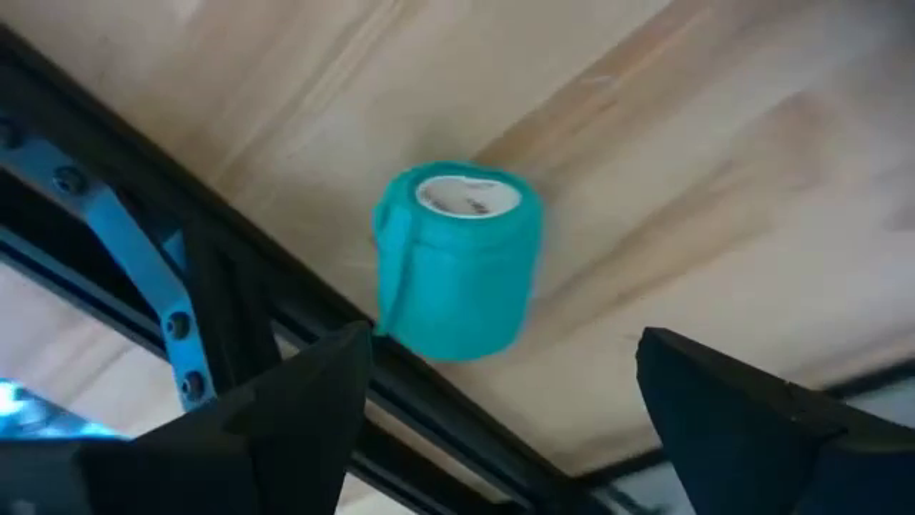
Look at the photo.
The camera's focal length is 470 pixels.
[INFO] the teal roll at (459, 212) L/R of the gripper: left
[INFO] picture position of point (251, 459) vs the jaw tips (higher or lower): lower
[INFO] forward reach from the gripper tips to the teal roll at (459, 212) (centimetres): 4.6
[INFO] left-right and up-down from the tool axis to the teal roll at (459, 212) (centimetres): 1.1 to the left / 2.1 up
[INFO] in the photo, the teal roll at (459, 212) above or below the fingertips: above
